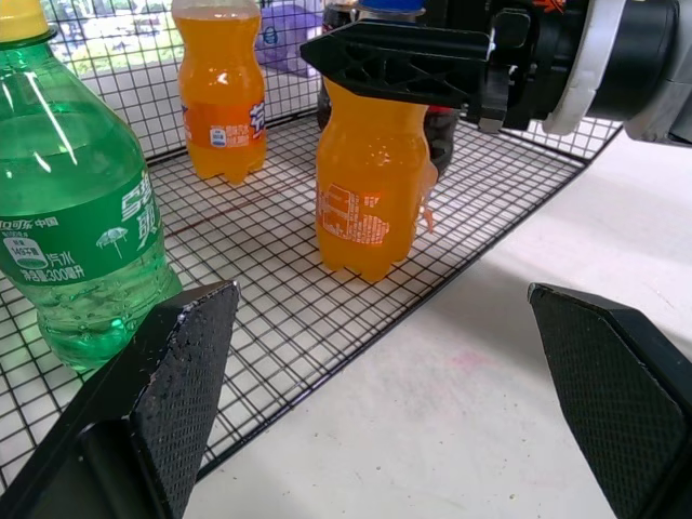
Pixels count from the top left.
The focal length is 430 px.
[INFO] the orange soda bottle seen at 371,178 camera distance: 215 mm
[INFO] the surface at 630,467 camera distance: 67 mm
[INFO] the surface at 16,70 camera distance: 130 mm
